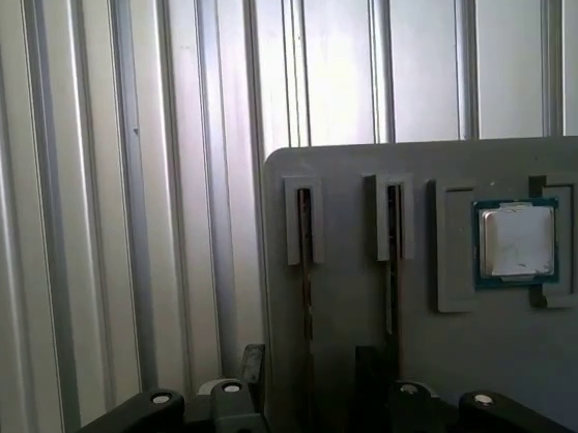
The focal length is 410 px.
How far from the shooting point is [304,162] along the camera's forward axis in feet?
0.604

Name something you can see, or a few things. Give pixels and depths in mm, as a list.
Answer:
- gray holder (489, 372): 188 mm
- processor (515, 242): 174 mm
- ram (305, 290): 181 mm

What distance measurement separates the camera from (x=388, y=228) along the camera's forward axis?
16.7 cm

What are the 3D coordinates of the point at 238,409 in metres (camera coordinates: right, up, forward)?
(-0.012, -0.047, 0.097)

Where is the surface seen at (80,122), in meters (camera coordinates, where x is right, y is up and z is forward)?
(-0.097, 0.044, 0.190)

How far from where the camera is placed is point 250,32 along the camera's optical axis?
0.189 meters

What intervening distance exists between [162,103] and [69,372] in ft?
0.448

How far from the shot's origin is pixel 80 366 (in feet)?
0.631

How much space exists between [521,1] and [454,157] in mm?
78

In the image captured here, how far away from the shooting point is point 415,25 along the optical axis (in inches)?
7.45

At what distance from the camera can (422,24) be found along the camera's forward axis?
0.189m

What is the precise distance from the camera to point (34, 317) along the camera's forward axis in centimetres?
19.1

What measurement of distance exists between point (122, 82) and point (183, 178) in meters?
0.053

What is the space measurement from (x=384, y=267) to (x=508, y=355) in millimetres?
72

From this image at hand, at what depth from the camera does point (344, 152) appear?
0.185 metres
